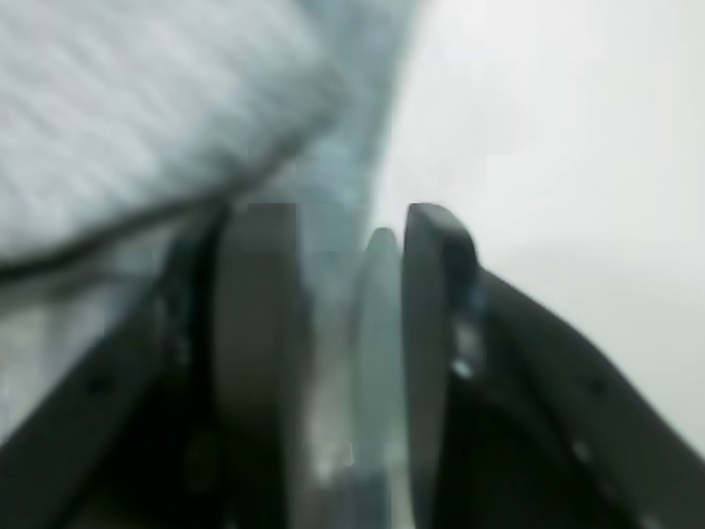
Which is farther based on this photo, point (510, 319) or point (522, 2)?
point (522, 2)

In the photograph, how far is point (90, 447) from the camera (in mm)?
72

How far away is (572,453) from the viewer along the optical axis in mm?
69

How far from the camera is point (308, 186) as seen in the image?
11.8 cm

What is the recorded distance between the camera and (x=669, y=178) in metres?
0.131

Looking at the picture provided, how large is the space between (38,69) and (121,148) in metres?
0.014

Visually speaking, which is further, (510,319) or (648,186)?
(648,186)

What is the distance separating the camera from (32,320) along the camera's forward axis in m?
0.120

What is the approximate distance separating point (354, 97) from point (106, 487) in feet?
0.235

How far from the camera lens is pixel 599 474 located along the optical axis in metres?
0.066

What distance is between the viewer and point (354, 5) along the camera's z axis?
12.1 cm

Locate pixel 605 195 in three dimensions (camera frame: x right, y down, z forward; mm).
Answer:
(41, -11, 131)

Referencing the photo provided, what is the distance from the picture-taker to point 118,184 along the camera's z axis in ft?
0.343

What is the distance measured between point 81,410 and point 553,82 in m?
0.087

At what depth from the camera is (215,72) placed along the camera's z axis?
105 mm

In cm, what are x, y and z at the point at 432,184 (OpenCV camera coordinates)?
(1.3, -1.2, 13.0)

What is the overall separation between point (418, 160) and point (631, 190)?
3.5 cm

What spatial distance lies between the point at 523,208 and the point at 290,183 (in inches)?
1.53

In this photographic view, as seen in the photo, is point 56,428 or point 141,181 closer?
point 56,428

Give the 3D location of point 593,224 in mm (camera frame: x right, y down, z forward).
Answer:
(39, -6, 132)
